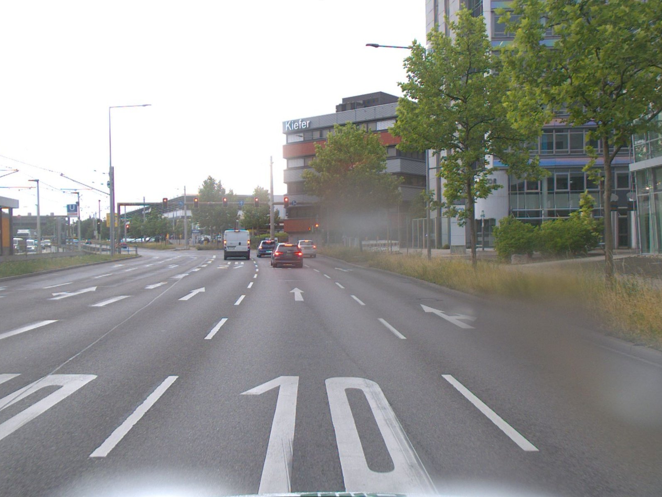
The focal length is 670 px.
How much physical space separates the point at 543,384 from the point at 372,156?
42815 mm

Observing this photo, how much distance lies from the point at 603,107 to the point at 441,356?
733 centimetres

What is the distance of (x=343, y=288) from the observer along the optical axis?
2340cm

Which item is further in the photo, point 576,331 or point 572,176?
point 572,176

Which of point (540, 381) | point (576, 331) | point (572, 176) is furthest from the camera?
point (572, 176)

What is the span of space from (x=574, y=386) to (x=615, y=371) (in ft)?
4.48

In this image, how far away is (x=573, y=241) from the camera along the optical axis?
36411 mm

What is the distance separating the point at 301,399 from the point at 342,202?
44.6 m

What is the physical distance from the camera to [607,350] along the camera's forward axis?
10287 millimetres

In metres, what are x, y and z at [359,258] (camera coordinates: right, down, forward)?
(2.10, 0.67, 48.91)

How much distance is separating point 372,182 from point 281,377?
41.7 metres

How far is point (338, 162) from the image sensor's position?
5056 centimetres

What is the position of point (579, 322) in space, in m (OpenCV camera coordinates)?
(4.61, 1.31, 12.51)

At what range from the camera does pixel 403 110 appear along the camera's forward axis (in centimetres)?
2665

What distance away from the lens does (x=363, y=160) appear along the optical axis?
52.0 m

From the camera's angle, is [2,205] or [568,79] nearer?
[568,79]

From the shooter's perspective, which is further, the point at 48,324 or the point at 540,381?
the point at 48,324

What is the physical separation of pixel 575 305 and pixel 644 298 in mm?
1278

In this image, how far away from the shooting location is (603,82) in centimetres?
1268

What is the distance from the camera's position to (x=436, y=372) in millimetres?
8424

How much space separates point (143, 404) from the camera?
6467 mm

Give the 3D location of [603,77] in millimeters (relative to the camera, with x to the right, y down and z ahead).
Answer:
(5159, -3082, 12744)

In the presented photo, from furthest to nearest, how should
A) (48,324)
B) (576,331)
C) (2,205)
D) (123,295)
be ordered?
(2,205) → (123,295) → (48,324) → (576,331)
